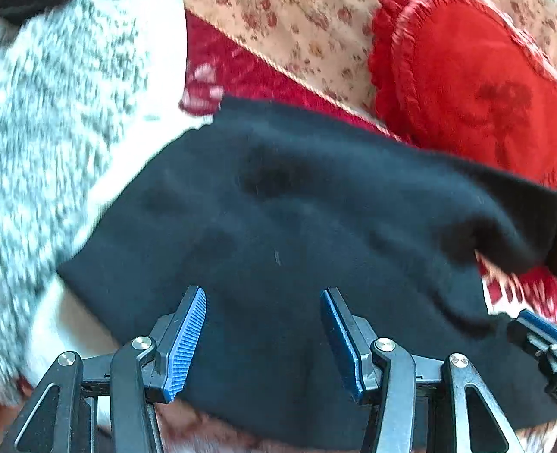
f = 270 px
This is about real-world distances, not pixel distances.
What distance separates the spot at pixel x=209, y=432 from the spot at pixel x=460, y=98? Roughly is fine.
I get 43 cm.
The spot at pixel x=460, y=98 or the spot at pixel x=107, y=84: which one is farther away from the camera?
The spot at pixel x=460, y=98 is farther.
How far back from the lens is the spot at pixel x=83, y=123? Roughly is fine.
Somewhere near 14 cm.
Let me know the depth of the spot at pixel x=470, y=100. Roughly is fine.
Around 26 cm.
Would you say the spot at pixel x=377, y=23 lies more than 16 cm from where the camera is? Write 1 for yes and 0 for no.
1
How far does the camera sit from the spot at pixel x=209, y=432? Roughly is fine.
I'd say 12 cm.
Depth to the spot at pixel x=148, y=422, please. Roughly is fine.
Depth: 4 cm.
